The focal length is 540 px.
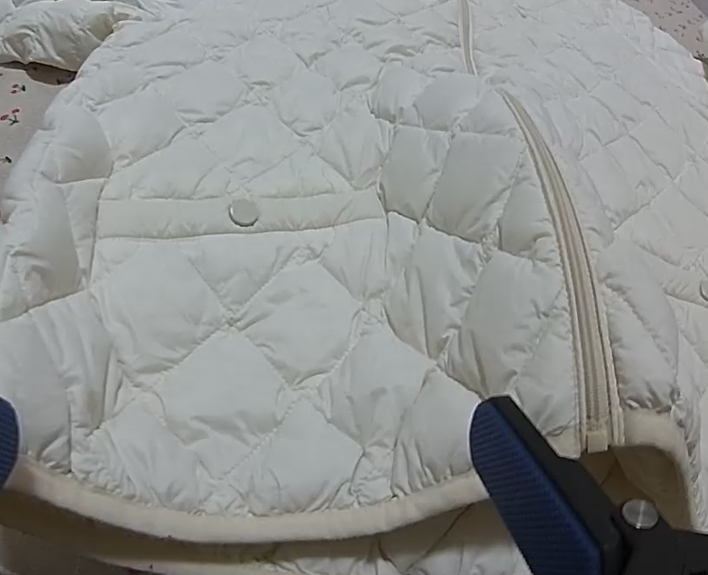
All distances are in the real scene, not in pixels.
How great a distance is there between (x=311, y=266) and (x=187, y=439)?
0.101 m

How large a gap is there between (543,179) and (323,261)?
109mm

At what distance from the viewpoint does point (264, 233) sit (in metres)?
0.255

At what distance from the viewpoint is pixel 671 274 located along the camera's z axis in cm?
25.4

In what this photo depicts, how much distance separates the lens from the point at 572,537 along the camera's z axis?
3.08 inches

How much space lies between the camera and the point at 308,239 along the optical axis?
25.9cm

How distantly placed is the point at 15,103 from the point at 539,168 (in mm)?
330

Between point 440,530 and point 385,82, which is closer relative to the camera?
point 440,530

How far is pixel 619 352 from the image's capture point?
15.7 centimetres

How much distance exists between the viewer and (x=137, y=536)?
160mm

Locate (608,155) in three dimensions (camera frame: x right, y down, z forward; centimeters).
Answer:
(16.1, -7.6, 29.9)

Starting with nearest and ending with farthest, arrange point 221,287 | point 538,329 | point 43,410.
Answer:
1. point 43,410
2. point 538,329
3. point 221,287

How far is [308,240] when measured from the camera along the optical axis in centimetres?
25.9

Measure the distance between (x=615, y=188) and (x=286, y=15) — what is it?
0.866 ft

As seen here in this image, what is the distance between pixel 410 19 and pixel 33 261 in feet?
1.103

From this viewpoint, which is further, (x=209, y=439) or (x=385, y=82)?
(x=385, y=82)

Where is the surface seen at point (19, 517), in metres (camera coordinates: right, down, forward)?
(-0.112, 0.085, 0.150)

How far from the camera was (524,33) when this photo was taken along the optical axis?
389 millimetres

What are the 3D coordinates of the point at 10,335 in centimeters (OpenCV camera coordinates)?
(-10.6, 1.7, 14.3)

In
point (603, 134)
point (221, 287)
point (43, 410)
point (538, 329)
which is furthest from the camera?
point (603, 134)

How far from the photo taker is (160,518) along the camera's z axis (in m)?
0.156

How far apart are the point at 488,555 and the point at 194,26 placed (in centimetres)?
36.4

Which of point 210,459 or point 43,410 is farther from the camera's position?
point 210,459
